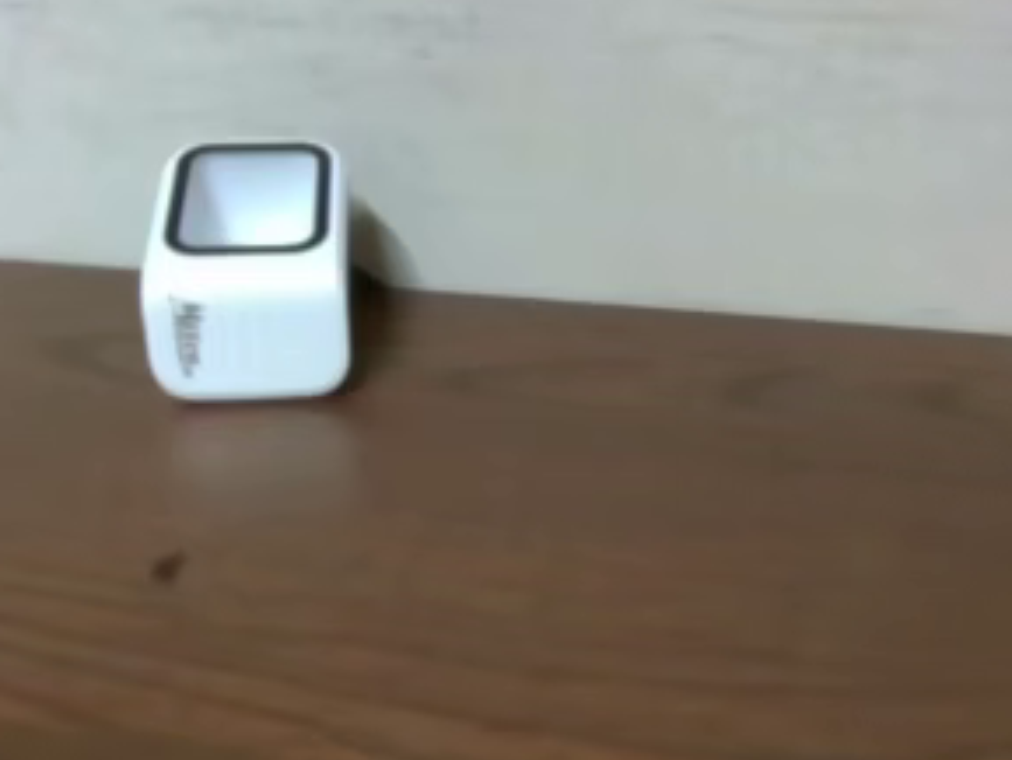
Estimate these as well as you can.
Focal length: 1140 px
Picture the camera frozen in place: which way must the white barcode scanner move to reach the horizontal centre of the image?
right
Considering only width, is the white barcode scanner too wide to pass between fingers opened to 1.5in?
yep
